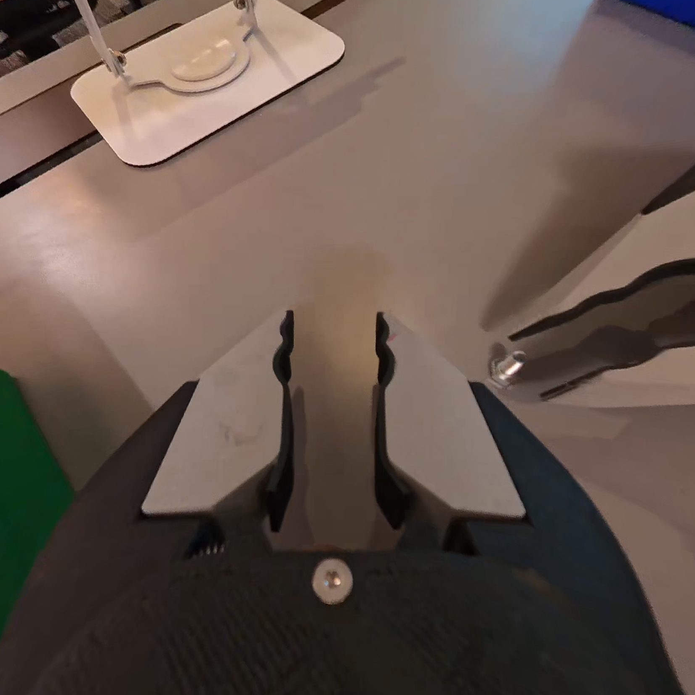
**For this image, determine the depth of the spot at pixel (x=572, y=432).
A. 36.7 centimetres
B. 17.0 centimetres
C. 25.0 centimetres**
B.

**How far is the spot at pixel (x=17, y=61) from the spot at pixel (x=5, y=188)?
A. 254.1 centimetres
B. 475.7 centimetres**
A.

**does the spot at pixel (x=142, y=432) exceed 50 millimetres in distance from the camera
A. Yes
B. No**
A.

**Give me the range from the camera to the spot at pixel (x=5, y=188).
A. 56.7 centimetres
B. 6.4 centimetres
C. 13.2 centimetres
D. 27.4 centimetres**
D.

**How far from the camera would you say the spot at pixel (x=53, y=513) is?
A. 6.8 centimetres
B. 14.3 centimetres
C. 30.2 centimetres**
B.

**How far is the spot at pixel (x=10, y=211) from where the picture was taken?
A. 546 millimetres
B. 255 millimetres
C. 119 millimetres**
B.

